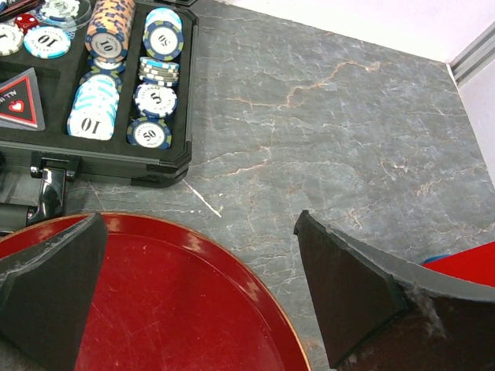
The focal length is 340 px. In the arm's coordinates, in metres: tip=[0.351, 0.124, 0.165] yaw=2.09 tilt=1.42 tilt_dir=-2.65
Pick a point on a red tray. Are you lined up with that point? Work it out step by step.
Red tray: pixel (186, 313)
Where the gripper would land if lowered straight down: (166, 295)
Offset right in the picture ~ 0.018 m
Offset up in the picture ~ -0.014 m
Picture right, in the arm's axes = (cos(yaw), sin(yaw)) = (cos(2.09), sin(2.09)) = (-0.496, 0.868)
Picture up, in the arm's axes = (-sin(yaw), cos(yaw)) = (-0.868, -0.496)
Move = offset right * picture right + offset up * picture up = 0.018 * (-0.496, 0.868) + (-0.014) * (-0.868, -0.496) = (0.003, 0.023) m
New position = tip + move = (0.351, 0.124) + (0.003, 0.023) = (0.354, 0.147) m
Distance to move = sqrt(0.003**2 + 0.023**2) = 0.023 m
Lined up (within 0.02 m)? 0.023 >= 0.02, so no
